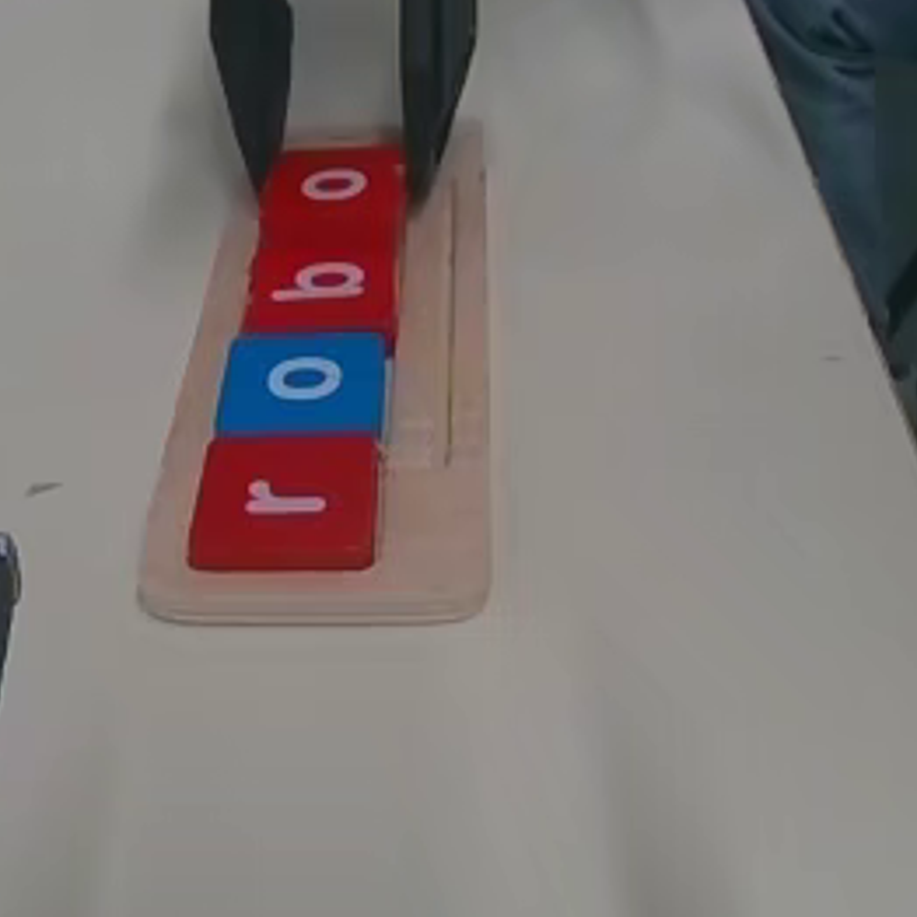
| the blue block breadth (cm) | 3.1 |
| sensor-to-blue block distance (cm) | 26.2 |
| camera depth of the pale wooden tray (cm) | 23.3 |
